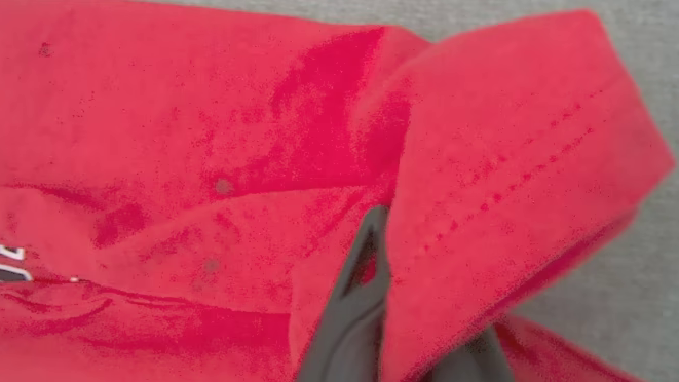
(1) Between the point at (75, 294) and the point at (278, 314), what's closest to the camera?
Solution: point at (278, 314)
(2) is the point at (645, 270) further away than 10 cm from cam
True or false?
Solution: True.
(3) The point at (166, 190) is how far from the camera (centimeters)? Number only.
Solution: 17.6
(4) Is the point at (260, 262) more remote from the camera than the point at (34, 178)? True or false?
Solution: False.
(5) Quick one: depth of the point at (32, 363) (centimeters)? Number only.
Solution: 19.1
